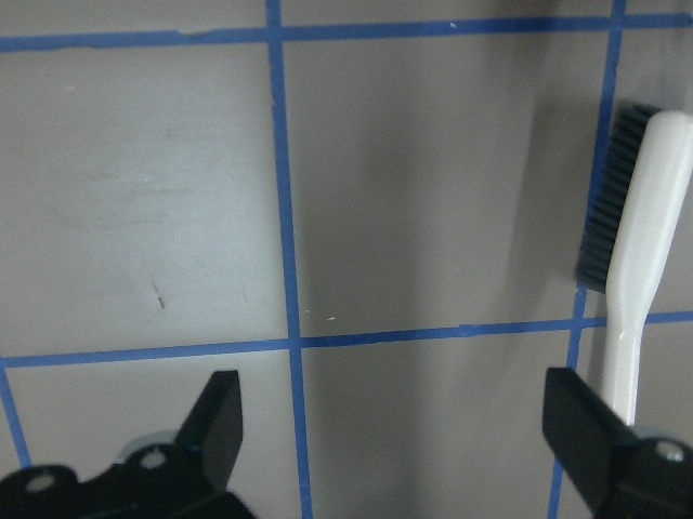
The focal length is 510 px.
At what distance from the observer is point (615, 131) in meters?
0.379

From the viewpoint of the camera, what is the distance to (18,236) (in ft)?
1.226

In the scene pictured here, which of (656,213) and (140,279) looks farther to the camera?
(140,279)

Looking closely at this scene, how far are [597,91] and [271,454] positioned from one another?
0.399 m

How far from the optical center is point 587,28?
356 millimetres

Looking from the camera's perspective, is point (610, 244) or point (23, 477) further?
point (610, 244)

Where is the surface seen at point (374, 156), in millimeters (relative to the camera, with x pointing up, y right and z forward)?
(75, 14, 374)

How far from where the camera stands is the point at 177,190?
0.372 metres

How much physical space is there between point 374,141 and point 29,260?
273 millimetres

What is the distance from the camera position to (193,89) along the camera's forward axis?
0.350m

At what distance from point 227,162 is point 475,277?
8.38 inches

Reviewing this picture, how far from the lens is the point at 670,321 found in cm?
43.8

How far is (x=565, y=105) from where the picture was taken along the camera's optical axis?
0.372 meters

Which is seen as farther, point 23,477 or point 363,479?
point 363,479

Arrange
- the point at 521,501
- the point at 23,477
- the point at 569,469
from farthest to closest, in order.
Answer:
the point at 521,501 → the point at 569,469 → the point at 23,477

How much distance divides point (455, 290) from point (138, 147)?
264 mm

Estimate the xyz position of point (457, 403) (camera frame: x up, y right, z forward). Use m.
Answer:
(-0.129, 0.090, 0.448)

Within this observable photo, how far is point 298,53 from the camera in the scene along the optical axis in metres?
0.348

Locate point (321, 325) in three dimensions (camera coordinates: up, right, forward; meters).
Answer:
(-0.056, -0.028, 0.415)

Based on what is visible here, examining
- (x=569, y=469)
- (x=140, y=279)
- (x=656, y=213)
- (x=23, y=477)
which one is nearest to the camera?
(x=23, y=477)

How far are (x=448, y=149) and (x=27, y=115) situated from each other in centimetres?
29.7

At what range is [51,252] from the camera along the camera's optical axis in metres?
0.379

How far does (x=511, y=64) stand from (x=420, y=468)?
354mm
